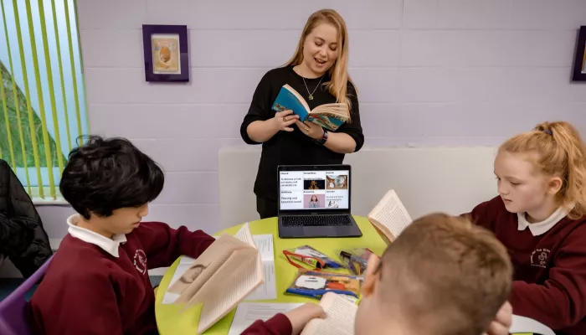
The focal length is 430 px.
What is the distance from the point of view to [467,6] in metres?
2.56

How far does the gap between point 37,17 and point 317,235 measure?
2.08 m

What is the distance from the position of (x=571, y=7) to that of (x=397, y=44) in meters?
1.09

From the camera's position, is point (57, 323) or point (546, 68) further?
point (546, 68)

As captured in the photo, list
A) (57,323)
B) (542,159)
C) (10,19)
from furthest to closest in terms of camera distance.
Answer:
(10,19)
(542,159)
(57,323)

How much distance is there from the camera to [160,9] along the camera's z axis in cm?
247

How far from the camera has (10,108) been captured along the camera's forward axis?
103 inches

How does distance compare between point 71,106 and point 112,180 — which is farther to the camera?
point 71,106

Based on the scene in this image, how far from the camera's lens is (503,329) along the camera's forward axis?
0.99 m

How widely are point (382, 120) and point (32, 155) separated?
2.25 metres

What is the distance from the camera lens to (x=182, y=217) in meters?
2.86

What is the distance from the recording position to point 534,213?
1375 mm

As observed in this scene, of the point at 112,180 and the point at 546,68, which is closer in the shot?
the point at 112,180

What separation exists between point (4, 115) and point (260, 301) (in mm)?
2270

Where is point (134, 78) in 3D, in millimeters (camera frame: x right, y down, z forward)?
(-955, -537, 2574)

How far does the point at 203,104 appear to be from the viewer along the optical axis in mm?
2637

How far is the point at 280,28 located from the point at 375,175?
1068mm

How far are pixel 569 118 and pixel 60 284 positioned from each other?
306 centimetres

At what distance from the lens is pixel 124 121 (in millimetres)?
2639

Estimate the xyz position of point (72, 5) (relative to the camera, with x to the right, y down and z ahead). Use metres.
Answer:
(-1.27, -0.93, 2.46)

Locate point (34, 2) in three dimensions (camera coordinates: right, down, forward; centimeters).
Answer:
(-147, -94, 244)

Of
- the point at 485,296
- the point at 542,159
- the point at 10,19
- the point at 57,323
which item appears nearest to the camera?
the point at 485,296

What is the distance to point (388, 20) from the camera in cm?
256
